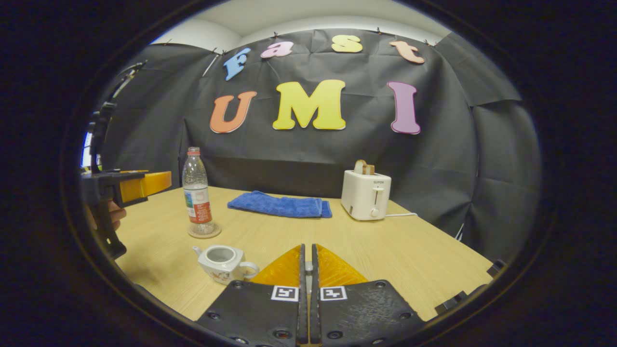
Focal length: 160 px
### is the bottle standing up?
yes, it's upright

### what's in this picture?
a wooden table with a clear bottle, a small white teapot-like pot, a folded blue cloth and a white toaster, with colorful letters on a dark backdrop behind and gripper fingers in front.

### Distance of the white toaster seen at (366,194) from camera < 68 cm? Answer in JSON.
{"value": true}

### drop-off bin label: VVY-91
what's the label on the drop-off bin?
it's VVY-91

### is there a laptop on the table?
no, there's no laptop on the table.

